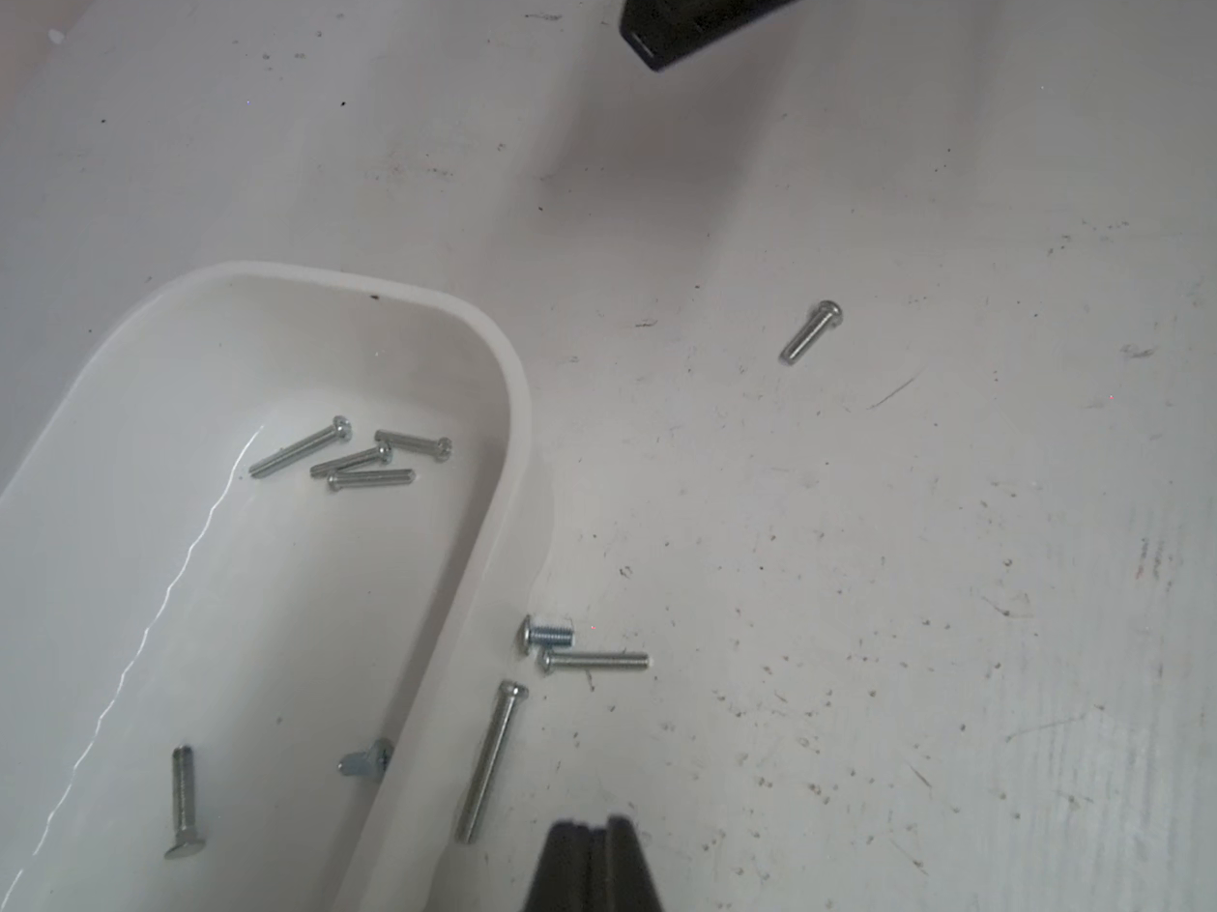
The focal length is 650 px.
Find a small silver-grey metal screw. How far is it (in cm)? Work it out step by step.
Location: (825, 316)
Edge pixels: (780, 355), (838, 305)
Apparent size = √((838 - 780)² + (355 - 305)²) = 77 px
True size ≈ 2.7 cm
Depth = focal length × true size / apparent size = 650 × 2.7 / 77 = 22.8 cm
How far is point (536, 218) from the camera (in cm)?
28.7
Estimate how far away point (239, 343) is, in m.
0.24
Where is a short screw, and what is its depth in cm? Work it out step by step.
Location: (374, 453)
Edge pixels: (310, 469), (392, 450)
Apparent size = √((392 - 310)² + (469 - 450)²) = 84 px
True size ≈ 3.4 cm
Depth = focal length × true size / apparent size = 650 × 3.4 / 84 = 26.3 cm
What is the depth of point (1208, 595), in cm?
17.5
